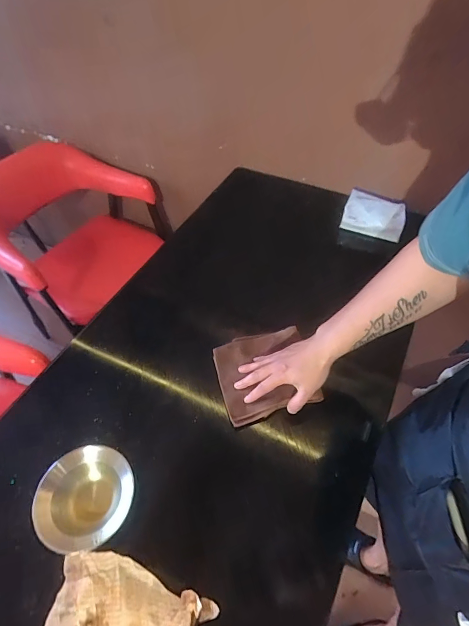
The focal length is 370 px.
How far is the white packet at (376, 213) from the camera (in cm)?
91.5
